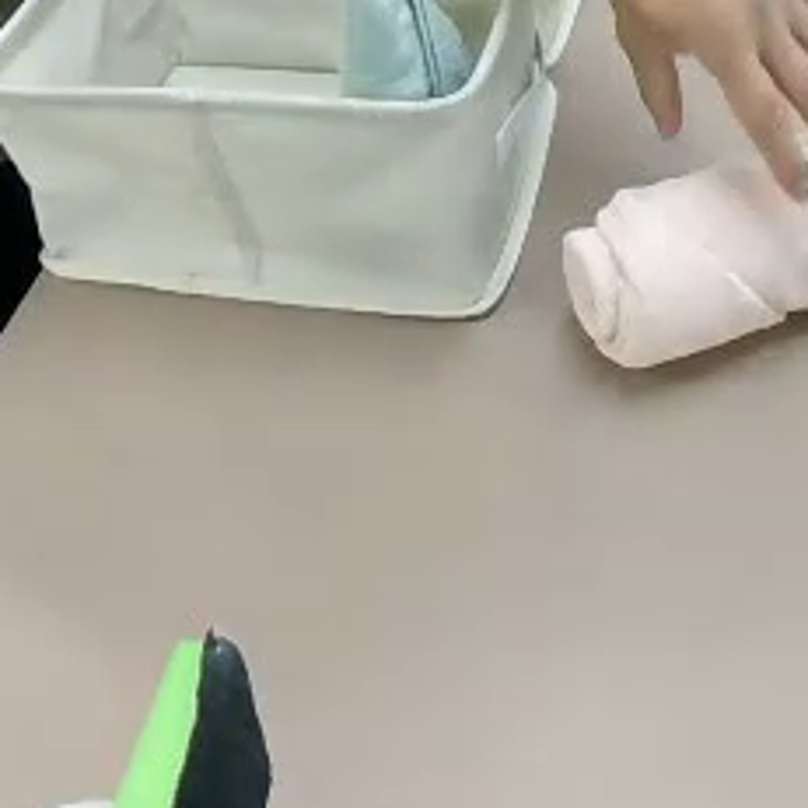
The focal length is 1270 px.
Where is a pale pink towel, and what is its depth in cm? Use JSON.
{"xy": [690, 264], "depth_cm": 59.3}
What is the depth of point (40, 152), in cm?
65.9
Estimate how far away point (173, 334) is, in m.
0.687
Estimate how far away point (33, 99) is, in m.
0.629
